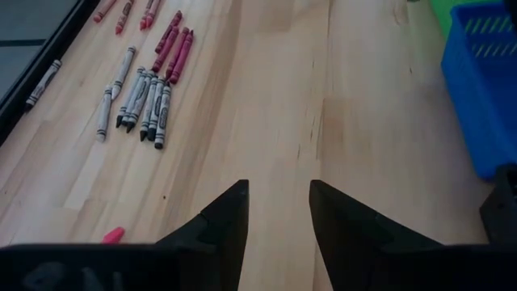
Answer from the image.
Q1. Suppose the picture is reflected across a vertical line. Would the magenta crayon at pixel (186, 31) then sit to the left or right of the grey paper-wrapped crayon at pixel (51, 73)?
A1. left

Q2. Going straight to the magenta crayon at pixel (186, 31) from the grey paper-wrapped crayon at pixel (51, 73), does the wrist move toward the image's left or right side?
A2. right

